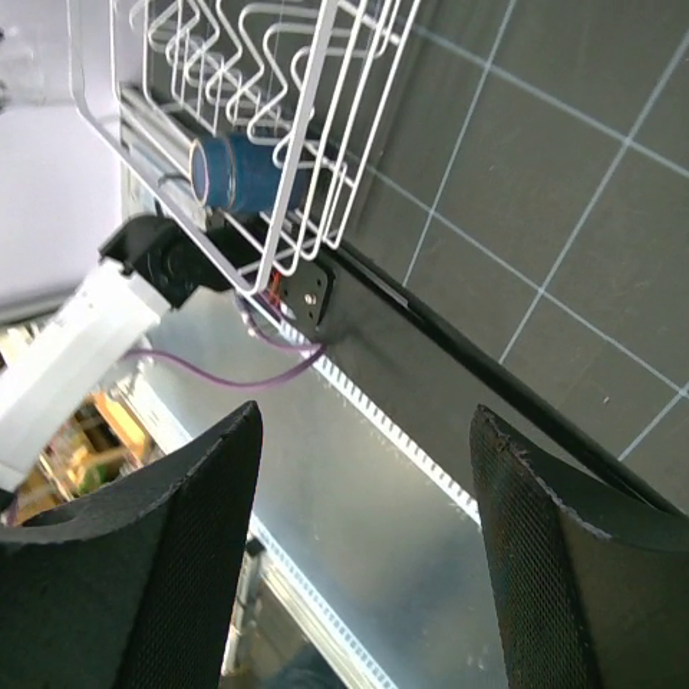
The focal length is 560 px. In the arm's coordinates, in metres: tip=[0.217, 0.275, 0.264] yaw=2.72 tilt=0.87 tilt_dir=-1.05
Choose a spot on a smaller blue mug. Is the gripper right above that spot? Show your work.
Smaller blue mug: at (234, 172)
Where the gripper would land: (678, 248)
Error right in the picture: about -0.297 m
Error up in the picture: about 0.024 m
Picture right, in the arm's axes = (cos(yaw), sin(yaw)) = (cos(2.72), sin(2.72)) = (-0.912, 0.409)
Picture up, in the arm's axes = (-sin(yaw), cos(yaw)) = (-0.409, -0.912)
Move = error right * picture right + error up * picture up = -0.297 * (-0.912, 0.409) + 0.024 * (-0.409, -0.912) = (0.261, -0.143) m
Goal = tip + move = (0.217, 0.275) + (0.261, -0.143) = (0.478, 0.132) m
Length of the move = sqrt(0.261^2 + (-0.143)^2) = 0.298 m
Lined up (within 0.02 m)? 0.298 >= 0.02, so no
